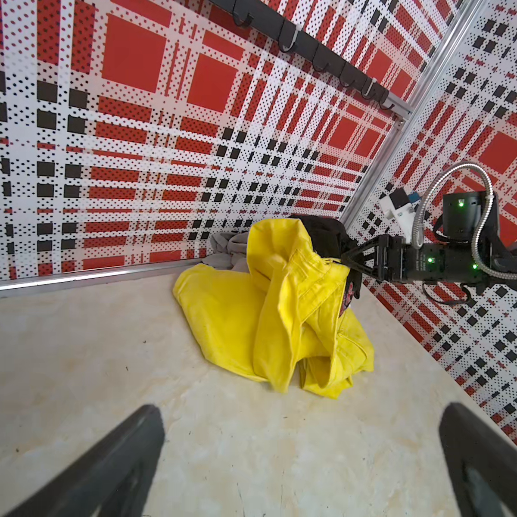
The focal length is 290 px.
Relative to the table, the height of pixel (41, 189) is 13.5 cm.
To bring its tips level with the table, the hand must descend 34.6 cm.
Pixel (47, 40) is 32.2 cm above the table.
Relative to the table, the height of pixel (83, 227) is 6.3 cm.
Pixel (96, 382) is 0.0 cm above the table.
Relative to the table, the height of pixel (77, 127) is 23.1 cm.
